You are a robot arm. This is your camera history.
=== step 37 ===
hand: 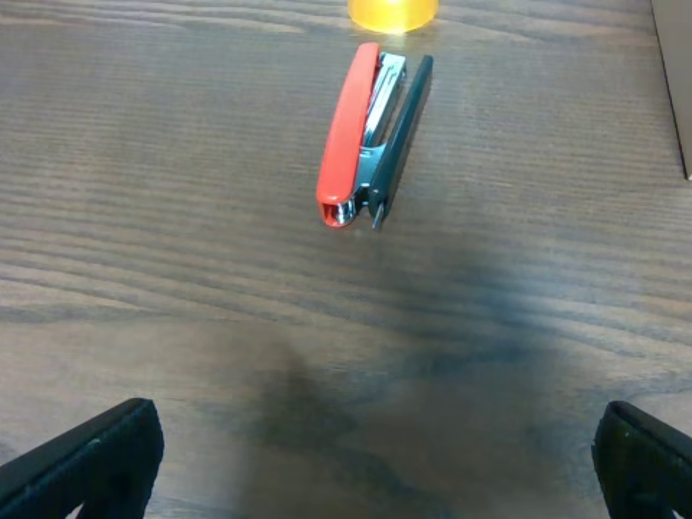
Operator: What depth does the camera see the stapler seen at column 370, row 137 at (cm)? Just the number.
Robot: 21.0
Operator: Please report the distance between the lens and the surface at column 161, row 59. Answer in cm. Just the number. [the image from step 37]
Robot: 27.7
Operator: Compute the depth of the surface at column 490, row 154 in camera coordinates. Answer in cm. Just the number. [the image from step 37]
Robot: 22.1
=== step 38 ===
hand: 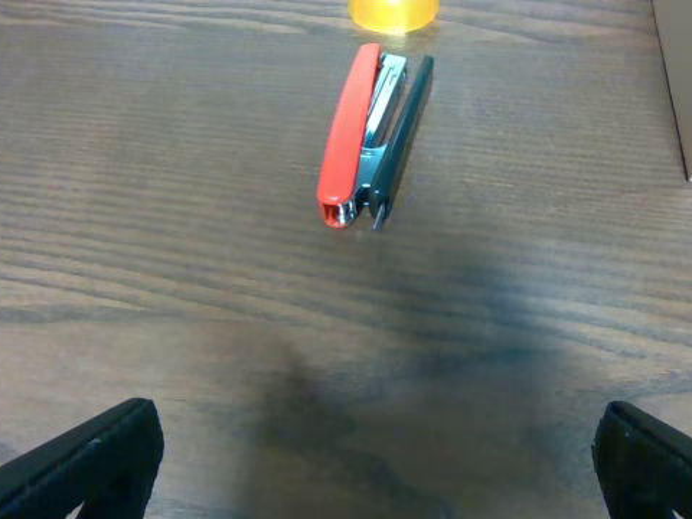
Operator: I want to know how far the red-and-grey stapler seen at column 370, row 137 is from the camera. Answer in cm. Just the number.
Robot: 21.0
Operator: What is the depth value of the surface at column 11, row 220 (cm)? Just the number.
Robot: 23.2
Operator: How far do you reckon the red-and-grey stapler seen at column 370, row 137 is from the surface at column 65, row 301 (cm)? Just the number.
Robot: 15.1
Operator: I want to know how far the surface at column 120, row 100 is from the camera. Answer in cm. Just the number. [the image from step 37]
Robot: 26.4
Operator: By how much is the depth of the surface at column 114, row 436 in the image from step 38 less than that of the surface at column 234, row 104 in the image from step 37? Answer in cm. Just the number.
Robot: 17.0
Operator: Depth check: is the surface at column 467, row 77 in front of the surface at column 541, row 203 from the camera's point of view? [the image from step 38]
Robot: Nope.
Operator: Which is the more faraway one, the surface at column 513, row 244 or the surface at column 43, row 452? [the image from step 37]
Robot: surface at column 513, row 244
